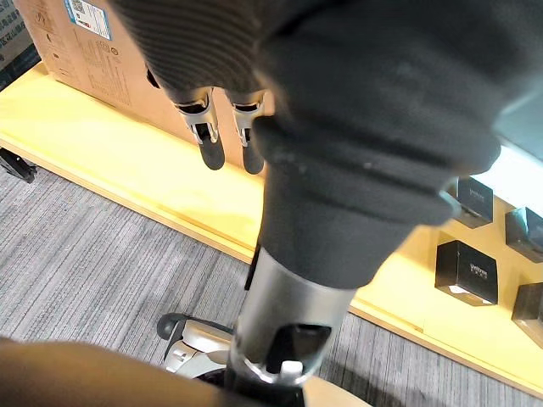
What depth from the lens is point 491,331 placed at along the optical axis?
499 mm

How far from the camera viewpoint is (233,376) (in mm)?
84

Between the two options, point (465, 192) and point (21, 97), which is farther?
point (465, 192)

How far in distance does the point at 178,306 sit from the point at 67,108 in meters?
0.40

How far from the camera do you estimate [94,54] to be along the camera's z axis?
0.35m

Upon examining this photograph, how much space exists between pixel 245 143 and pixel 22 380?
13.1 cm

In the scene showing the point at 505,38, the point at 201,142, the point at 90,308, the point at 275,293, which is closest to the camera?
the point at 505,38

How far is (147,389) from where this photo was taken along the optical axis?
0.206ft

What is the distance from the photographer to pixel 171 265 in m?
0.54

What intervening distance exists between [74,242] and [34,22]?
14.31 inches

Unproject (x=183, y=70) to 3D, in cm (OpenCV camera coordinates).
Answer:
(-3.3, -4.9, 8.8)

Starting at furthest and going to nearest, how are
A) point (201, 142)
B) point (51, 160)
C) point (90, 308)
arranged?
1. point (90, 308)
2. point (51, 160)
3. point (201, 142)

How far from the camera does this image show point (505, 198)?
658 mm

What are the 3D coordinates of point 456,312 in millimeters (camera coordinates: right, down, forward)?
(340, 193, 489)

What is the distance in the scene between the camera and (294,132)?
50mm

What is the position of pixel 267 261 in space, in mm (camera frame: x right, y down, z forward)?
(-3, 12, 60)

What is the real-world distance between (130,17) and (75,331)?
568mm

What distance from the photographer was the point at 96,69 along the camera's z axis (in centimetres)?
37.1

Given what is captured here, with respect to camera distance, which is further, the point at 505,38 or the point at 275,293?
the point at 275,293

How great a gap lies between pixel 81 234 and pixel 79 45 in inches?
13.40

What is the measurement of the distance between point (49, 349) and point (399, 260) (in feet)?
1.70

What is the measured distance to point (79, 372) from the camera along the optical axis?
61 millimetres
